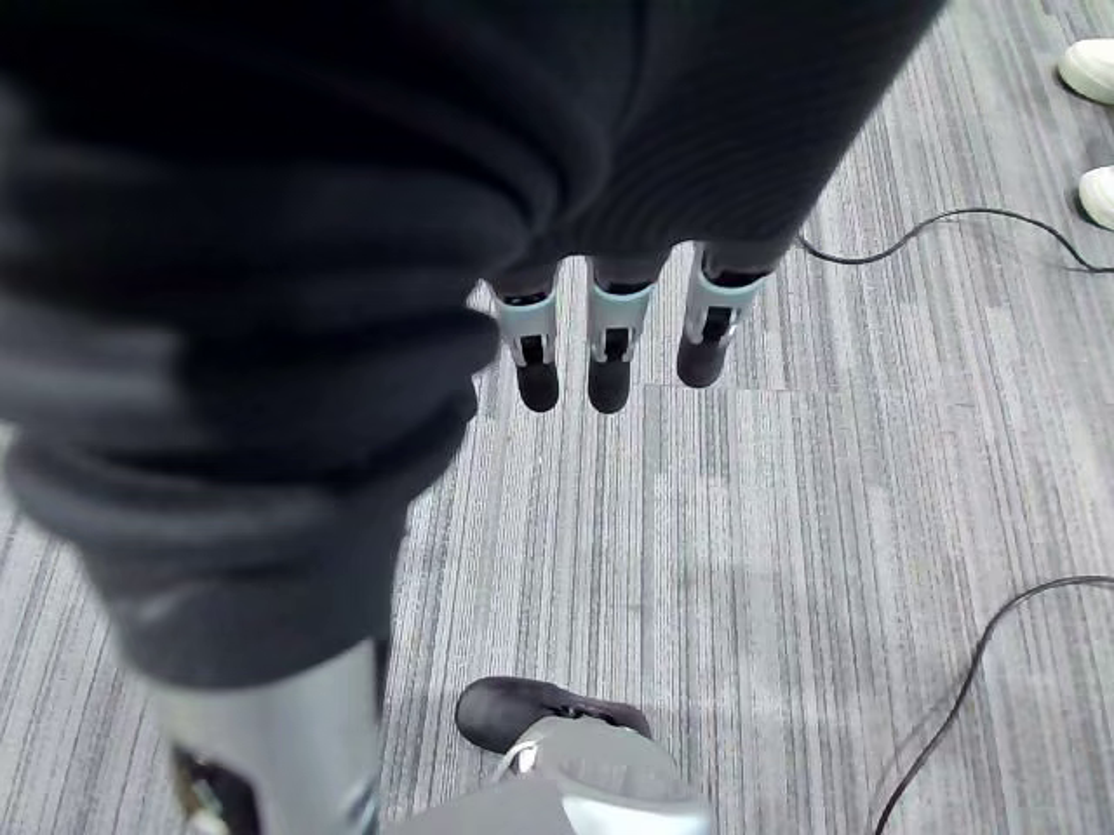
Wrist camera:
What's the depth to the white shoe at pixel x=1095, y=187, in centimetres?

81.5

